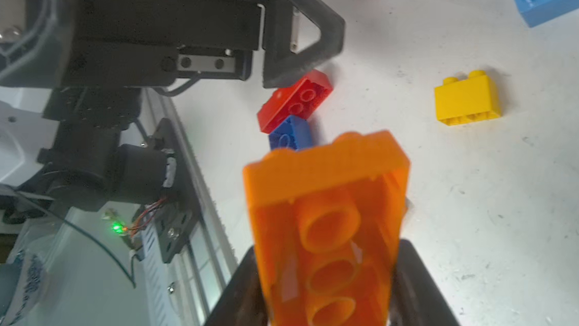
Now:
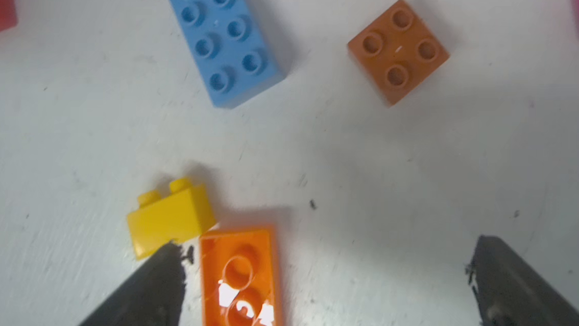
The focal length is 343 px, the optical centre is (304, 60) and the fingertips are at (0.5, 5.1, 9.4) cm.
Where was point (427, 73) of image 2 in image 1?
out of view
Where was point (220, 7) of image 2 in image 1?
out of view
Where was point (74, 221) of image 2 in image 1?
[393, 96]
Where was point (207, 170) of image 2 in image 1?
[499, 74]
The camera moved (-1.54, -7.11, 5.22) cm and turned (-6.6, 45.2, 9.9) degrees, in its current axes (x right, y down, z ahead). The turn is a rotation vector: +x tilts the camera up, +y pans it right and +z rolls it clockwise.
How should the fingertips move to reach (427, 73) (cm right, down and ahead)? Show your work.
Same point in image 1: out of view, so can't triangulate
Depth by eye ≈ 14.4 cm
Right of the camera = (x - centre x) * depth / focal length = (427 - 304) * 14.4 / 343 = 5.2 cm
Down from the camera = (y - centre y) * depth / focal length = (73 - 60) * 14.4 / 343 = 0.5 cm
Offset = (right, down, depth) - fingertips = (5.2, 0.5, 14.4) - (0.5, 5.1, 9.4) = (4.7, -4.6, 5.0) cm
If I closed now, would that point be between the fingertips? no
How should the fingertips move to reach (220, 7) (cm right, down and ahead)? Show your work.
Same point in image 1: out of view, so can't triangulate
Depth by eye ≈ 15.5 cm
Right of the camera ≈ -3.8 cm
Down from the camera ≈ -2.2 cm
Offset = (right, down, depth) - fingertips = (-3.8, -2.2, 15.5) - (0.5, 5.1, 9.4) = (-4.3, -7.3, 6.1) cm
If I closed now, would that point be between the fingertips? no
